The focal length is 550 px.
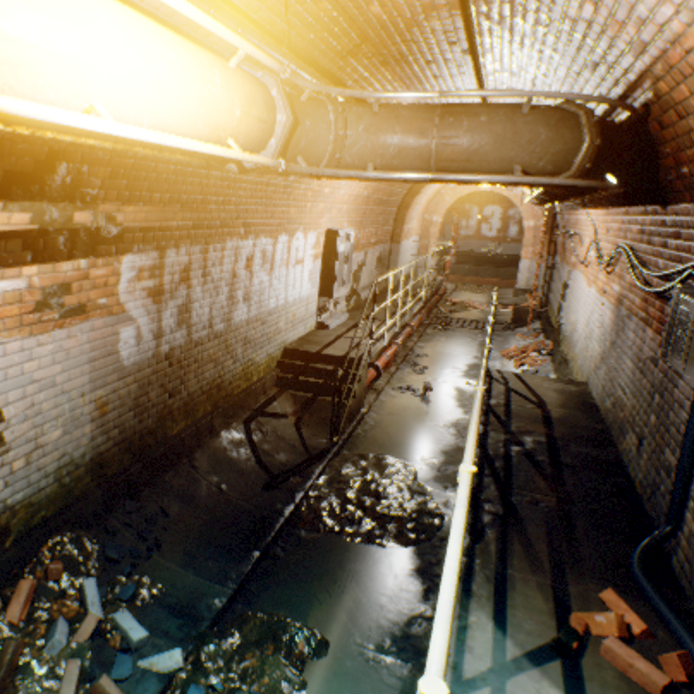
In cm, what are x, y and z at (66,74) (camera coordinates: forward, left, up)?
(156, 86, 83)

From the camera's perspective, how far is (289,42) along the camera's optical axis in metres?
4.57

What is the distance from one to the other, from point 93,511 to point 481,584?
3286mm

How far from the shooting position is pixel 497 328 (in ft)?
54.1

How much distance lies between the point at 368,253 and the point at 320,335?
4.76m

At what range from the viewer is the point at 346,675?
411cm

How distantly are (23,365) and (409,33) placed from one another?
404 cm

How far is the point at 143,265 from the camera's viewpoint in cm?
502

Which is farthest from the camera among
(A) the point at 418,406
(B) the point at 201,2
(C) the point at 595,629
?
(A) the point at 418,406

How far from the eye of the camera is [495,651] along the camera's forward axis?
3206mm

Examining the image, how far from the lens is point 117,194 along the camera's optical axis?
4.36 meters

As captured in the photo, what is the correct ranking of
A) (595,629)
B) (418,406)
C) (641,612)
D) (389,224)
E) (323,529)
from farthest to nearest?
(389,224) → (418,406) → (323,529) → (641,612) → (595,629)

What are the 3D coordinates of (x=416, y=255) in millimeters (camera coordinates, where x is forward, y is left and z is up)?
(21158, -2451, 3489)

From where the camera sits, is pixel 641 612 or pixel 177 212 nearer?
pixel 641 612

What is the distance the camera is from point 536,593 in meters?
3.75

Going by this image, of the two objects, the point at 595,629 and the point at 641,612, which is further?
the point at 641,612

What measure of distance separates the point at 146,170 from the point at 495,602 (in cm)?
421

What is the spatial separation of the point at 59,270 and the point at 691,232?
4.70 m

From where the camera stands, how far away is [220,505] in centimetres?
573

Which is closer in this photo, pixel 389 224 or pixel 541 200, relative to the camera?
pixel 541 200

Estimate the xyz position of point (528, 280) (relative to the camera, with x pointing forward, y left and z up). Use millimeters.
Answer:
(22164, -6737, 2573)

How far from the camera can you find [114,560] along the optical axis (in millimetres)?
4459

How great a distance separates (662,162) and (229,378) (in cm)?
521
